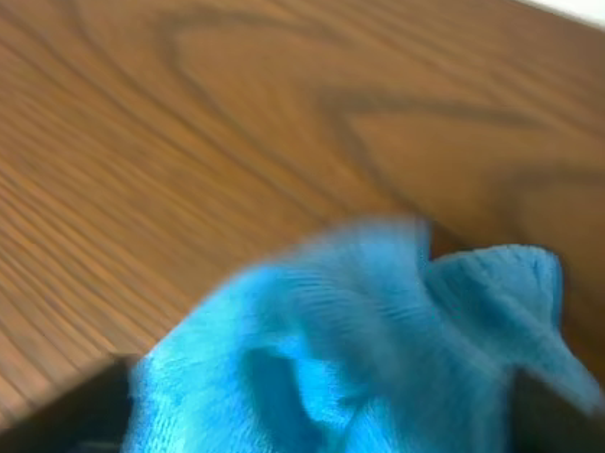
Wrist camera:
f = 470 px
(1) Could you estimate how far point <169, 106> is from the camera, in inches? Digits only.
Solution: 9.9
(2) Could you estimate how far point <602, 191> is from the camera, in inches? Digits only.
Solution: 8.0
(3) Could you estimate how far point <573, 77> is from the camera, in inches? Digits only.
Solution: 8.8
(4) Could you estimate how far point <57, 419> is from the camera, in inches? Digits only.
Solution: 2.9
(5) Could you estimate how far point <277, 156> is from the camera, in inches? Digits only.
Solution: 9.1
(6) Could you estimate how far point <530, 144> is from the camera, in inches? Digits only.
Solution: 8.4
